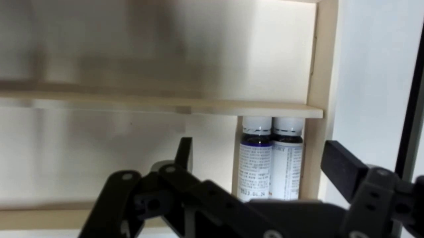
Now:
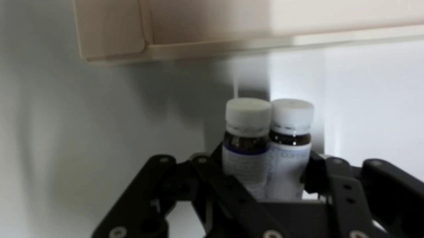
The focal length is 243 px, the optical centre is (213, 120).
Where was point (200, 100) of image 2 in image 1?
out of view
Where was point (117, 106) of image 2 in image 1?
out of view
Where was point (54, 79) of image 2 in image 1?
out of view
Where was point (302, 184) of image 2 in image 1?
moved
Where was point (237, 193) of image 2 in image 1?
on the gripper
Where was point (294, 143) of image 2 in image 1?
moved
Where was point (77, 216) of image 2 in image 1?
out of view
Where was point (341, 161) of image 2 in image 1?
on the gripper
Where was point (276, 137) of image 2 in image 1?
moved
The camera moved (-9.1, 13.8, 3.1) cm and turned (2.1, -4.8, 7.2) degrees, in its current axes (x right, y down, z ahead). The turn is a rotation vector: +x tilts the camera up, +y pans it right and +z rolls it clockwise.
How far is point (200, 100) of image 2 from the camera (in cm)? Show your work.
Same point in image 1: out of view, so can't triangulate
Depth by eye ~ 16.5 cm
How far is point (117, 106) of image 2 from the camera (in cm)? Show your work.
Same point in image 1: out of view, so can't triangulate
Depth by eye ~ 16.2 cm
